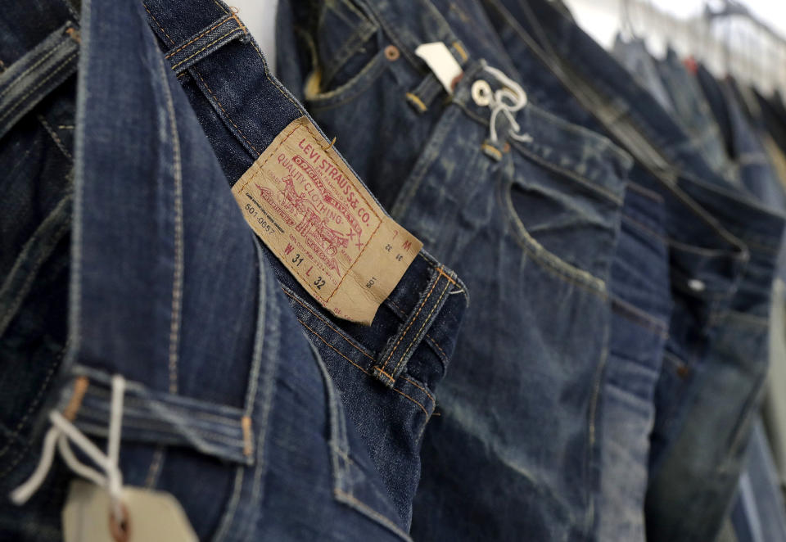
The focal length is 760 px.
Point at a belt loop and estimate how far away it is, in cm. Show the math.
Position in the image: (413, 327)
Endpoints: (380, 381), (450, 272)
Apparent size = √((450 - 380)² + (381 - 272)²) = 130 px
Physical size ≈ 5.2 cm
Depth = focal length · physical size / apparent size = 760 · 5.2 / 130 = 30.4 cm
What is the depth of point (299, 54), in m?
0.38
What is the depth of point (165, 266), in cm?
23.0
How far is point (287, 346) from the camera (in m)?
0.25
